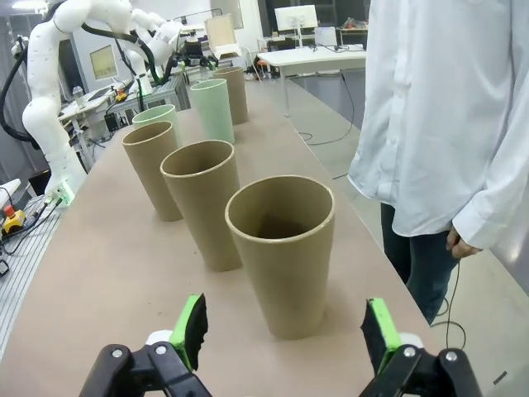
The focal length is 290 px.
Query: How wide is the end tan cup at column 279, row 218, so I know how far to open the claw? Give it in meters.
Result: 0.076 m
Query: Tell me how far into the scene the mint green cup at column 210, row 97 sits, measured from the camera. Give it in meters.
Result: 0.640 m
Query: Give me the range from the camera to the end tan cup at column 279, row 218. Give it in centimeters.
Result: 28.6 cm
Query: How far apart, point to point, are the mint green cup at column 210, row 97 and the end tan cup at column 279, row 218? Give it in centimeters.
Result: 46.5 cm
